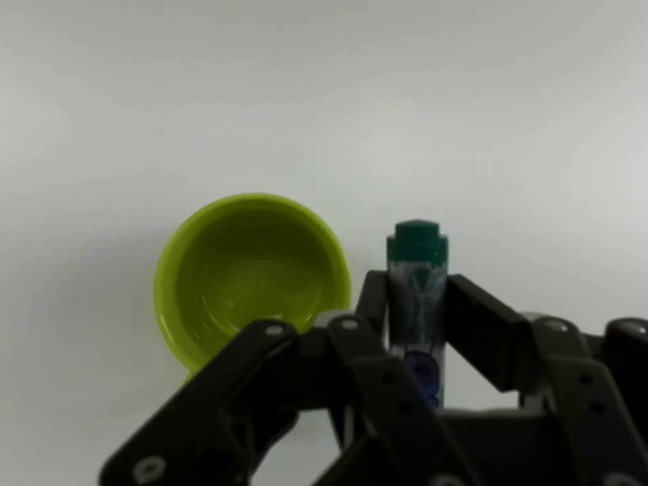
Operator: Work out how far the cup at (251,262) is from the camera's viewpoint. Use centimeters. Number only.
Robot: 30.2
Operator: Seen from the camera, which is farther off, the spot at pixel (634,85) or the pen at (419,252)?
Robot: spot at pixel (634,85)
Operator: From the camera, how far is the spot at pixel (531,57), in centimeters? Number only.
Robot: 33.4
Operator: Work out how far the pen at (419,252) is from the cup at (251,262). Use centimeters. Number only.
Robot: 16.8
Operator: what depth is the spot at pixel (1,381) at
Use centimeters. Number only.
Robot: 29.2
